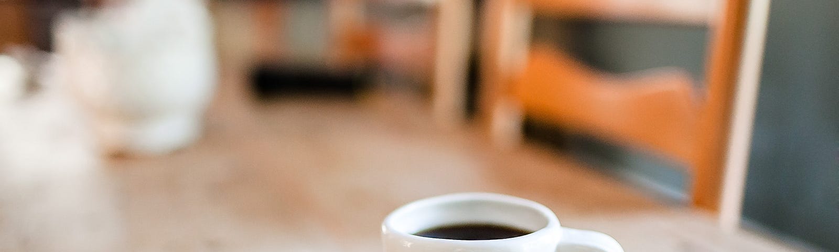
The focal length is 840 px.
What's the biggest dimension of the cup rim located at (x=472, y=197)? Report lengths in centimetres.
approx. 8.3 centimetres
